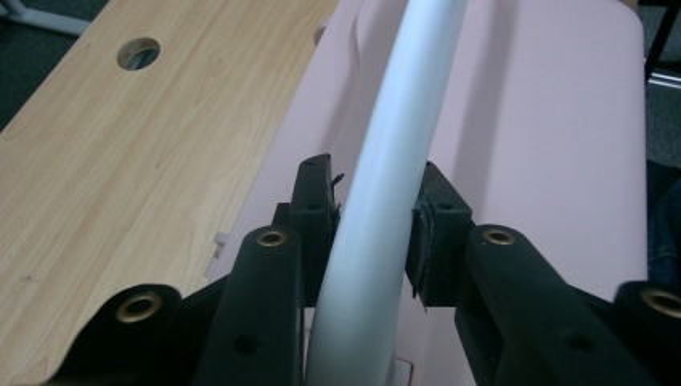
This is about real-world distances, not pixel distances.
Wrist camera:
The distance of the point at [179, 179] from the point at [338, 45] is about 20cm.
Between the point at [338, 45] and the point at [464, 274], the more distant from the lens is the point at [338, 45].
The distance from the point at [654, 246] to the point at [455, 150] is 24cm.
The camera depth at the point at [455, 150] is 20cm.
